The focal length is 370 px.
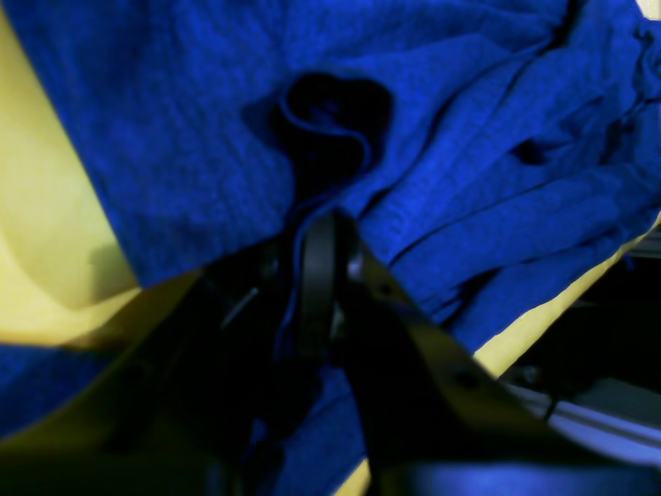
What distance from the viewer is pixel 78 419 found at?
51 mm

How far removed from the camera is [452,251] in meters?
0.165

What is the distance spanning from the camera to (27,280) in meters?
0.088

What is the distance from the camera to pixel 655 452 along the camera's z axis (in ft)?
0.866

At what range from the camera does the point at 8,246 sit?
0.279 ft

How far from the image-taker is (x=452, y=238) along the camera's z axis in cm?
16.6
